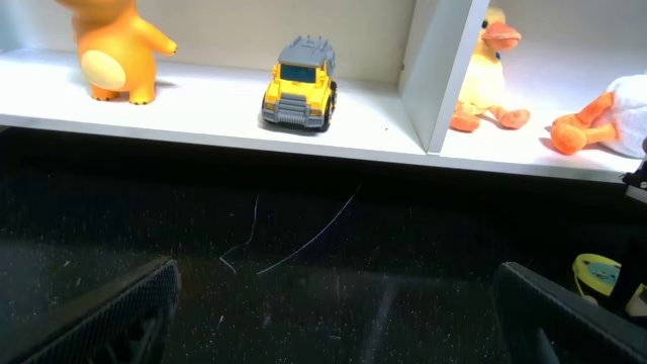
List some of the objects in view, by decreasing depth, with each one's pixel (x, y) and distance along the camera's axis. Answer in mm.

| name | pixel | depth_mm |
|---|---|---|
| yellow plush duck | [482, 88] | 335 |
| white plush toy | [617, 119] | 309 |
| yellow green toy | [595, 276] | 299 |
| orange dinosaur figurine | [116, 47] | 295 |
| yellow toy truck | [302, 91] | 285 |

